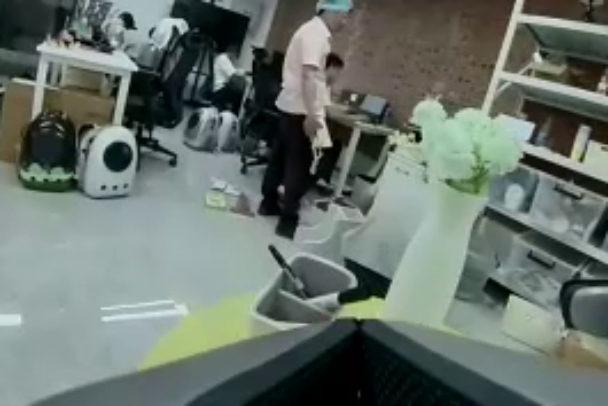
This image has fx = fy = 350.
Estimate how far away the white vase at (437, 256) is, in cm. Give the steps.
Physical size ≈ 7.7 cm
Endpoints: (408, 246), (462, 265)
Size in pixels = √((462 - 408)² + (265 - 246)²) = 57 px
Depth = focal length × physical size / size in pixels = 350 × 7.7 / 57 = 47.3 cm
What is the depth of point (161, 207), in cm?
192.6
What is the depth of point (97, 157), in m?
1.659
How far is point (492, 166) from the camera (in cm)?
37.7
